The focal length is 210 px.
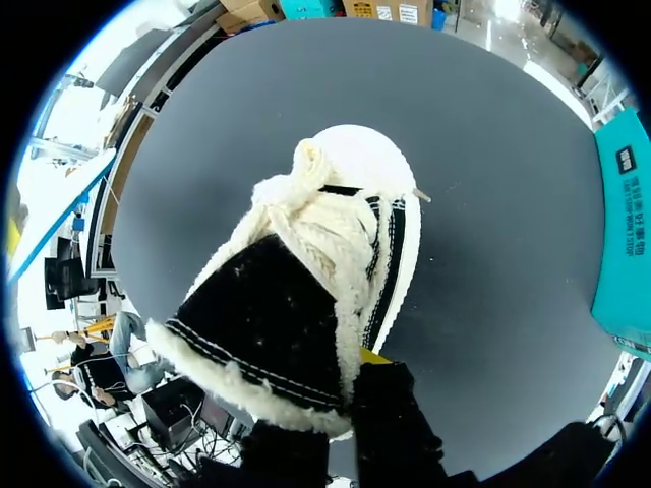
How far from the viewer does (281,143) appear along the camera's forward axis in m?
0.207

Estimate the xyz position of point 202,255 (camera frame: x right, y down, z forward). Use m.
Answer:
(-0.167, -0.005, 0.222)

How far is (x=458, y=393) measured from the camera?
160 millimetres

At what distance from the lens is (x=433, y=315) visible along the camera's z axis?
0.171m

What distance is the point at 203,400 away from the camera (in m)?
0.716

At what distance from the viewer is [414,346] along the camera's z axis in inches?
6.82

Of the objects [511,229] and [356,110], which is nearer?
[511,229]

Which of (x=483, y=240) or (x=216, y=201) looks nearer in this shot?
(x=483, y=240)

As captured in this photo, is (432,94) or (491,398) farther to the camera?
(432,94)

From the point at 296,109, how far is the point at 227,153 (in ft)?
0.340

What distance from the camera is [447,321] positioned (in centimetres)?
16.8

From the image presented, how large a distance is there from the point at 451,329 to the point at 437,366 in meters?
0.038

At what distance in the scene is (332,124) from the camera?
19.6 cm

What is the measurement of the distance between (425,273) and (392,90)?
20.8 cm

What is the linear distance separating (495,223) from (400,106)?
6.20 inches

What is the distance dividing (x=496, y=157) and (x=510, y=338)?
0.186 m

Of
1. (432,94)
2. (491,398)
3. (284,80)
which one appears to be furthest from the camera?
(284,80)

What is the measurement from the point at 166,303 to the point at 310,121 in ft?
1.050

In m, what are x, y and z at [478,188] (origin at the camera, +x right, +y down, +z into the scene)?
(0.133, -0.068, 0.165)

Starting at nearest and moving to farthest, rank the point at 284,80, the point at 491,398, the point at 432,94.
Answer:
the point at 491,398 → the point at 432,94 → the point at 284,80

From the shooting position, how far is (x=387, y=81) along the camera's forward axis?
18.6cm

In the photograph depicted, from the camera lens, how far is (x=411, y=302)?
0.176m

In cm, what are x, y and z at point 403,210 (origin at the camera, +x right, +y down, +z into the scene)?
(5.3, -4.1, 17.1)
